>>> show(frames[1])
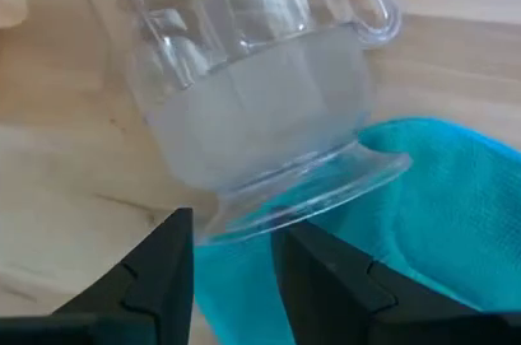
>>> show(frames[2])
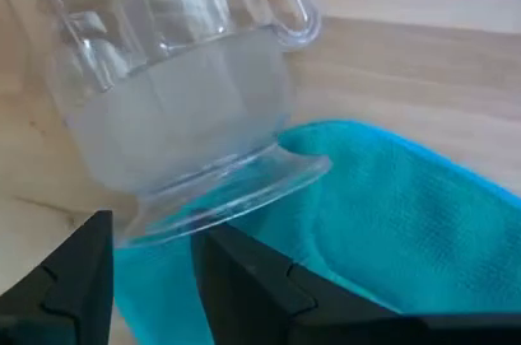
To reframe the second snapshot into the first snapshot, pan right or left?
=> left
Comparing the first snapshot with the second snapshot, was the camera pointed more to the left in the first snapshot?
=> yes
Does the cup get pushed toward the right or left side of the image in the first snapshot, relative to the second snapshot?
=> right
